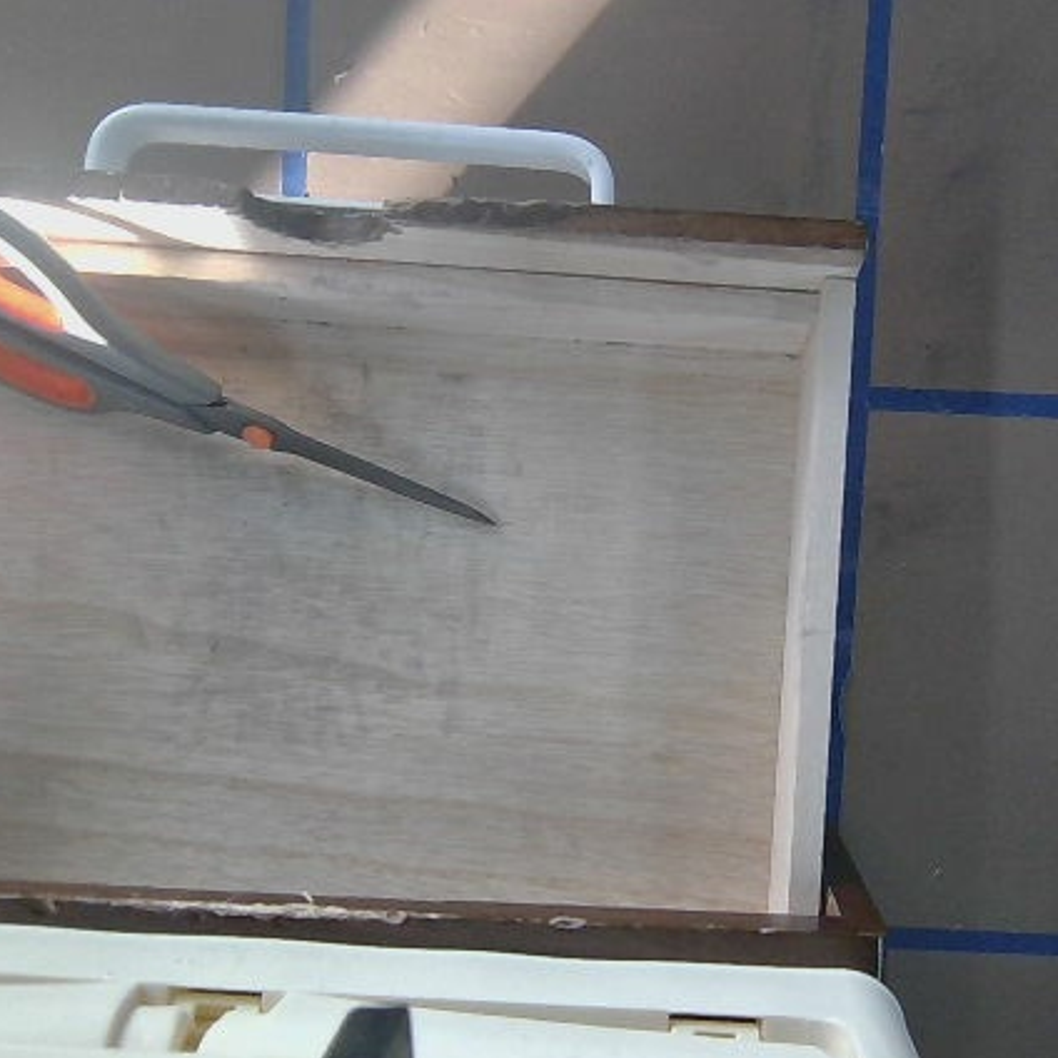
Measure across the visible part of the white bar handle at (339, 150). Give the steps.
Actual span ≈ 15.9 cm
Opposite edges: (94, 134), (610, 168)
Span in the image = √((610 - 94)² + (168 - 134)²) = 517 px
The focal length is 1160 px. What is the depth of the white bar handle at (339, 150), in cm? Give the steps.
Depth = focal length · actual span / span in the image = 1160 · 15.9 / 517 = 35.7 cm
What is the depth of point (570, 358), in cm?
39.1
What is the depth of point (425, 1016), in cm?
26.3
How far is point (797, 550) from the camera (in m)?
0.363
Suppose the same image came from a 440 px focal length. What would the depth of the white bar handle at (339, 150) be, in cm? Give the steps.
Depth = focal length · actual span / span in the image = 440 · 15.9 / 517 = 13.5 cm
